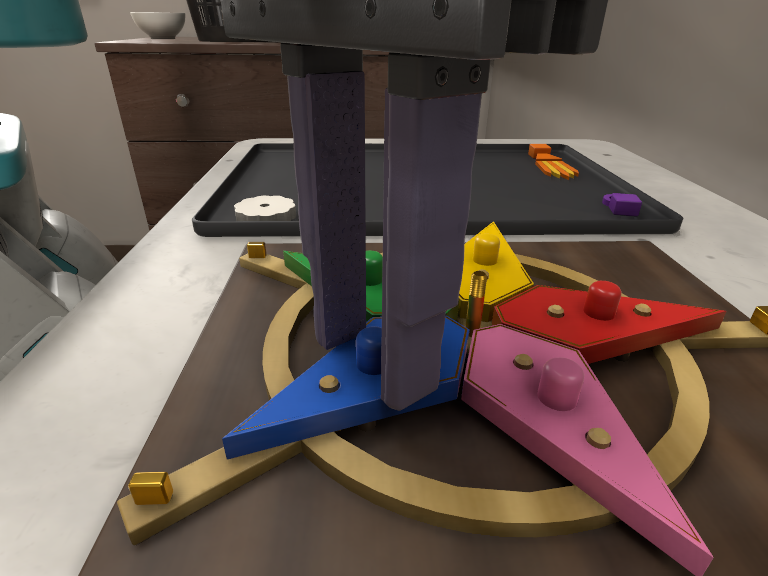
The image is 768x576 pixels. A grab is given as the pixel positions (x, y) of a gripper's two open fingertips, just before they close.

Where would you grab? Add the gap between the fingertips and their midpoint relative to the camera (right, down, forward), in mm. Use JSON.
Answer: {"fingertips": [[540, 350], [577, 445]], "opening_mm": 56, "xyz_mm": [71, 43, 194]}

